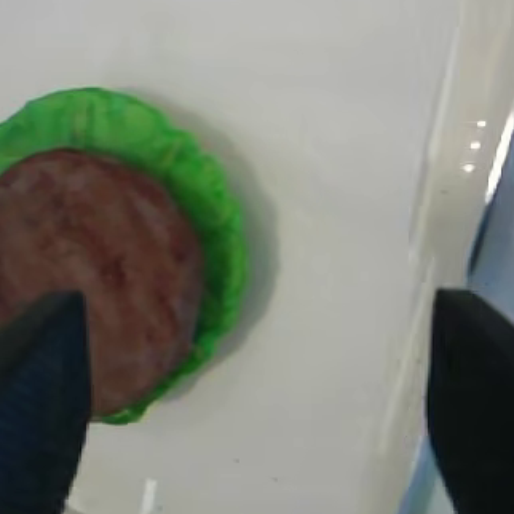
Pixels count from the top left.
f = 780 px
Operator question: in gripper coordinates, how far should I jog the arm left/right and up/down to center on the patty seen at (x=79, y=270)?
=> Move 59 mm to the left and 55 mm down.
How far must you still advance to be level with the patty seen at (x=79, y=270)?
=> About 126 mm, forward only.
